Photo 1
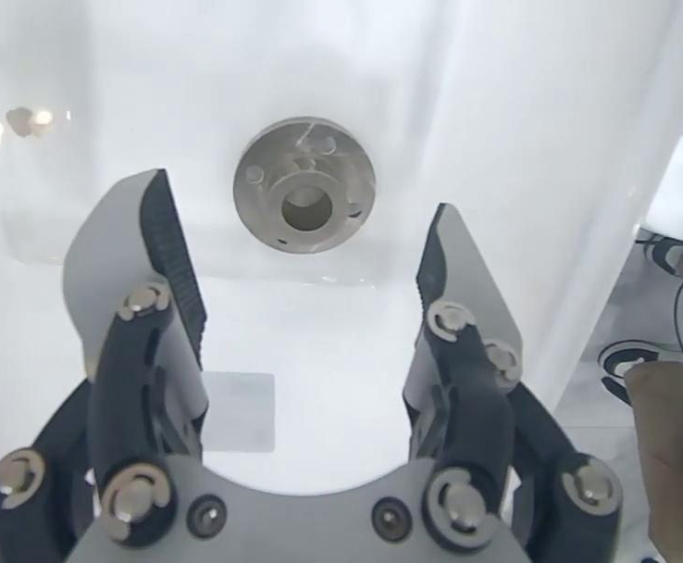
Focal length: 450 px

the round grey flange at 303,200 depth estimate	16 centimeters.
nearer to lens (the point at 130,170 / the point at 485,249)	The point at 130,170.
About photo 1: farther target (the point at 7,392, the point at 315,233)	The point at 7,392.
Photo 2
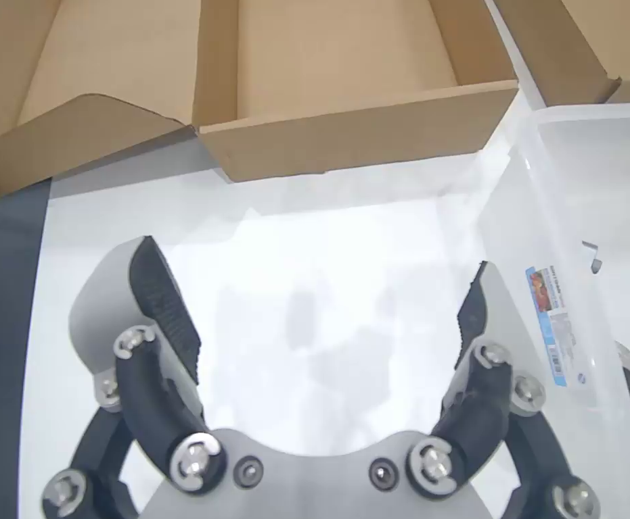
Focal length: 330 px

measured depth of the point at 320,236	25 centimeters.
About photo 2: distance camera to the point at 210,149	22 centimeters.
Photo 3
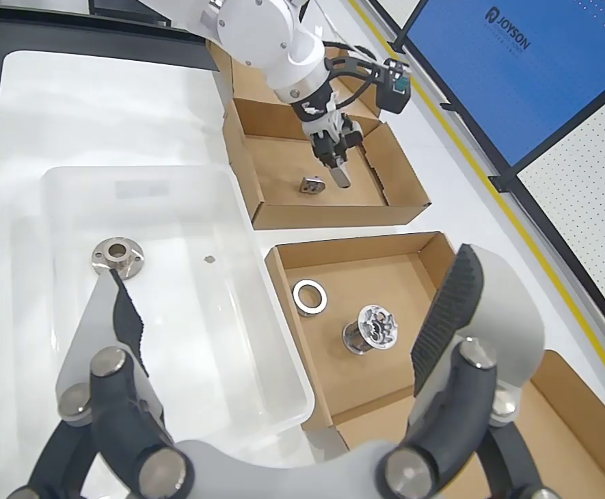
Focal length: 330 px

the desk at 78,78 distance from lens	48 centimeters.
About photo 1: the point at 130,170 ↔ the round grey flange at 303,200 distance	7 centimeters.
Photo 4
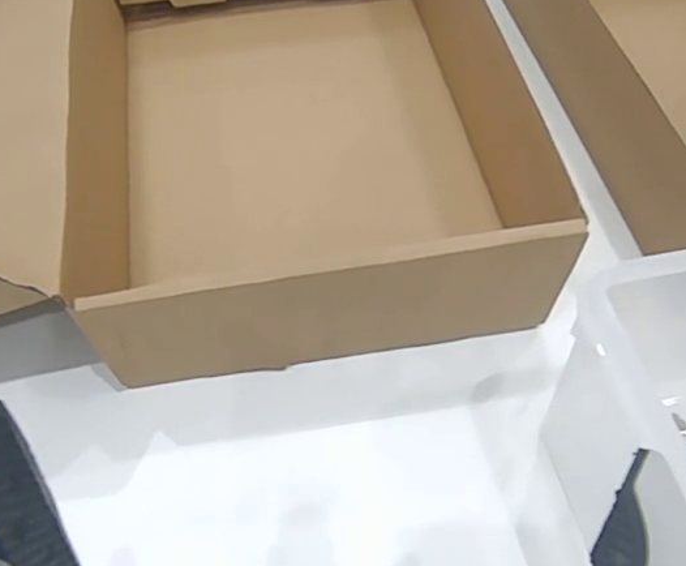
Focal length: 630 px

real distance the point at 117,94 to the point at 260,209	12 centimeters.
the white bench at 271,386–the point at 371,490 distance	7 centimeters.
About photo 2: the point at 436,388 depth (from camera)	21 centimeters.
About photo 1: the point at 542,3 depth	15 centimeters.
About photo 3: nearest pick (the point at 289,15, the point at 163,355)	The point at 289,15.
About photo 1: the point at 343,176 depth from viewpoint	16 centimeters.
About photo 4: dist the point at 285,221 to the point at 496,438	16 centimeters.
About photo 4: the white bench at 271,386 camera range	29 centimeters.
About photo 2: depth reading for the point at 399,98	20 centimeters.
